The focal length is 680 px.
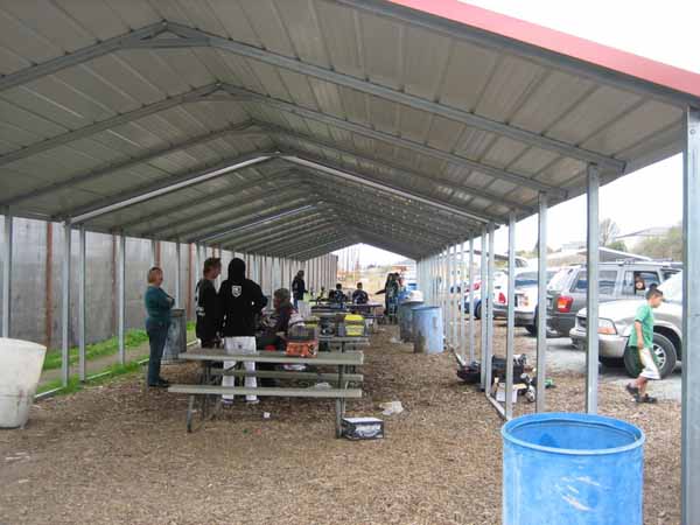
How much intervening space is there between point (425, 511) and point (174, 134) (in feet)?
16.7

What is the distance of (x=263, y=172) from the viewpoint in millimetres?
11312

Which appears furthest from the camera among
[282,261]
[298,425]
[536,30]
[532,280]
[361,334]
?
[282,261]

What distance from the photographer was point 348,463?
18.8 feet

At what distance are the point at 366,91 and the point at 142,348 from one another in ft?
36.7

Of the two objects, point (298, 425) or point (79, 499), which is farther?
point (298, 425)

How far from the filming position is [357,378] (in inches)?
293

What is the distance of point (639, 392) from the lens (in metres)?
8.53

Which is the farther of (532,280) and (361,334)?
(532,280)

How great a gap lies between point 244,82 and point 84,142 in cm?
187

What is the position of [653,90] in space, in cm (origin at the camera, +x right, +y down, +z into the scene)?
(141, -80, 319)

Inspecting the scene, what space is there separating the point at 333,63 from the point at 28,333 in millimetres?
8979

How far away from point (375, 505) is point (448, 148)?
3170 millimetres

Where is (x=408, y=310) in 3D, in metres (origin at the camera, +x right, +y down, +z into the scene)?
(1.35, 1.11, 15.73)

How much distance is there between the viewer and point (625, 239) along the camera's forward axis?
50.6m

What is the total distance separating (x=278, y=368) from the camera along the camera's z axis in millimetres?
9727

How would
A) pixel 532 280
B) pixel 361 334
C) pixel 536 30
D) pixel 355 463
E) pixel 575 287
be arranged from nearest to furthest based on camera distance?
1. pixel 536 30
2. pixel 355 463
3. pixel 361 334
4. pixel 575 287
5. pixel 532 280

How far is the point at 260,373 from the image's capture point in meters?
7.37

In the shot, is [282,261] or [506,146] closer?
[506,146]

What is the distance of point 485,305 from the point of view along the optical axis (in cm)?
855

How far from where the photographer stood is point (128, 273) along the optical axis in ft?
51.9

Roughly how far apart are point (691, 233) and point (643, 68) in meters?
0.83

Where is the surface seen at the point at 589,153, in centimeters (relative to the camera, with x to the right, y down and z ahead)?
(160, -73, 458)
